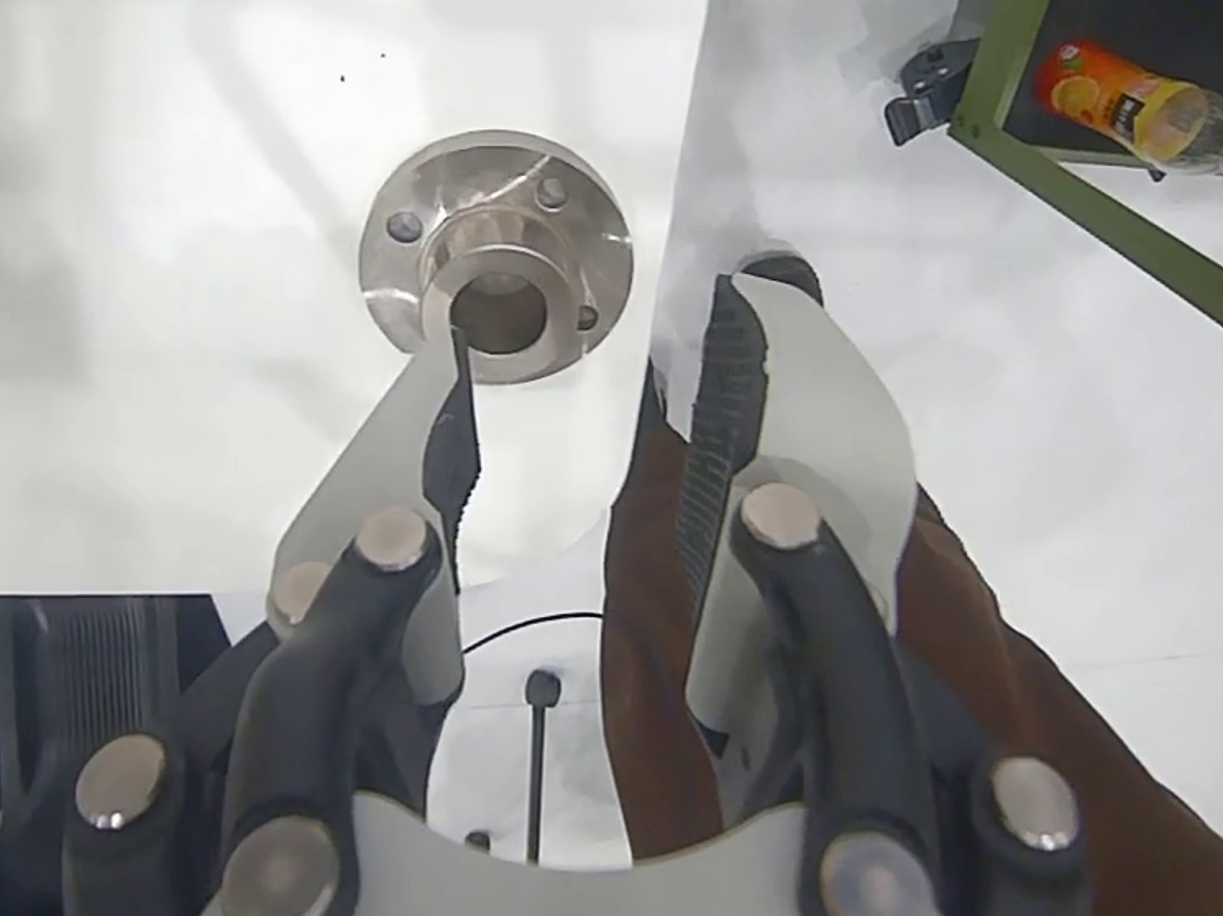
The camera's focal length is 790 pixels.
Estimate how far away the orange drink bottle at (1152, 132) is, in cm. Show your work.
Actual size ≈ 6.5 cm
Edges: (1141, 161), (1174, 79)
Size in the image = √((1174 − 1141)² + (161 − 79)²) = 88 px
Distance = focal length × actual size / size in the image = 790 × 6.5 / 88 = 58.4 cm
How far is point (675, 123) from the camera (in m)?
0.15
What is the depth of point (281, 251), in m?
0.16
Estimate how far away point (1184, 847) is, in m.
0.37
